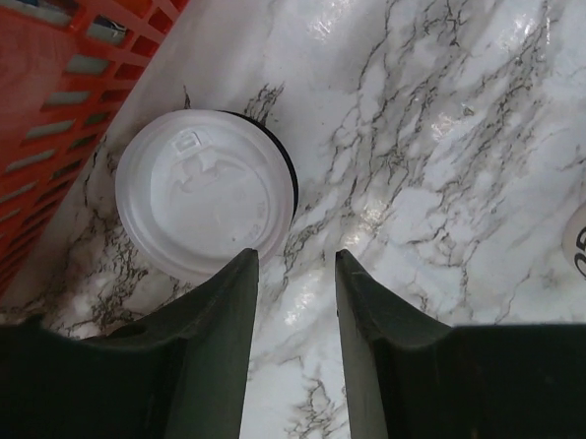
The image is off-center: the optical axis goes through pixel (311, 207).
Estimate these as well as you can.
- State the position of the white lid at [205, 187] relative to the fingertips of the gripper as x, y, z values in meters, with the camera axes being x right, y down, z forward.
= (-0.051, -0.030, 0.060)
